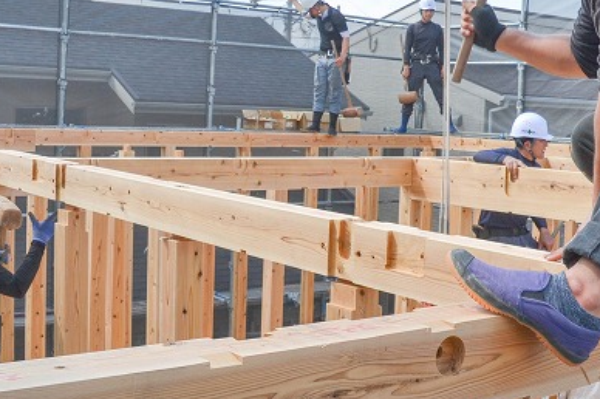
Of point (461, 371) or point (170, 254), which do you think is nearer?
point (461, 371)

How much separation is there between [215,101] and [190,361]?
18177 millimetres

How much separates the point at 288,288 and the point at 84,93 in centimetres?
607

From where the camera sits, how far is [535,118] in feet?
25.7

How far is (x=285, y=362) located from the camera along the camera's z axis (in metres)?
1.88

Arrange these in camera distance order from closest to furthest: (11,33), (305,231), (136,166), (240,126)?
(305,231)
(136,166)
(240,126)
(11,33)

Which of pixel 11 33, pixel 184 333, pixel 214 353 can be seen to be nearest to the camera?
pixel 214 353

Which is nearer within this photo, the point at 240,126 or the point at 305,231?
the point at 305,231

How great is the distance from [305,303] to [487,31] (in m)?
4.22

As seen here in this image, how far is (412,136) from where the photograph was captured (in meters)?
11.9

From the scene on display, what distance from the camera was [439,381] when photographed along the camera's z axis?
2.14 metres

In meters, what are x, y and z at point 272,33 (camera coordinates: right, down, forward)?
(-0.67, -4.15, 24.25)

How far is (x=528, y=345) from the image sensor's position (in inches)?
89.4

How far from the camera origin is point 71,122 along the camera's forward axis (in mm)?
19034

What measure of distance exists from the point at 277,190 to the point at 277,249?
3.08 m

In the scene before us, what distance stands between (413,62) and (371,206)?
7640 millimetres

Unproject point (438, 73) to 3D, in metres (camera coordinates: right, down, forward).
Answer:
(2.20, -2.01, 15.32)

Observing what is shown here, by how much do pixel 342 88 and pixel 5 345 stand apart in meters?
7.50

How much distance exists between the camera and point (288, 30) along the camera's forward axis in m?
22.0

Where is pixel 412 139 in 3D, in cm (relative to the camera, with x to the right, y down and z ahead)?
(138, -73, 1189)

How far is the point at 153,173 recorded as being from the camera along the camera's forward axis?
5.80 metres

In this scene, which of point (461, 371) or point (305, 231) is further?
point (305, 231)

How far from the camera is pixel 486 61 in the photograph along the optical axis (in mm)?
17776
